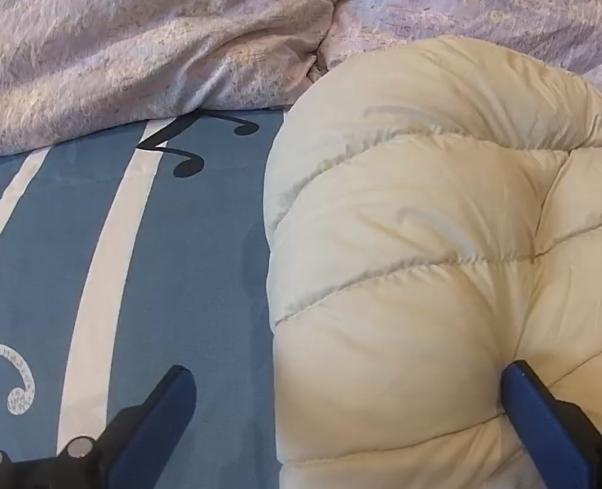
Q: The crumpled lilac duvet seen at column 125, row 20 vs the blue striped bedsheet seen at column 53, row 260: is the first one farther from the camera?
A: Yep.
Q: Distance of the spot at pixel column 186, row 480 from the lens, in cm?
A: Around 13 cm.
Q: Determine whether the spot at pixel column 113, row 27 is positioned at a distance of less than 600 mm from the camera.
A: Yep.
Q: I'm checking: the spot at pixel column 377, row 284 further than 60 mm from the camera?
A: Yep.
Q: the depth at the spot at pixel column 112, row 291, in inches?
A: Around 7 in.
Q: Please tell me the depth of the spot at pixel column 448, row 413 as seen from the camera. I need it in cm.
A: Around 9 cm.
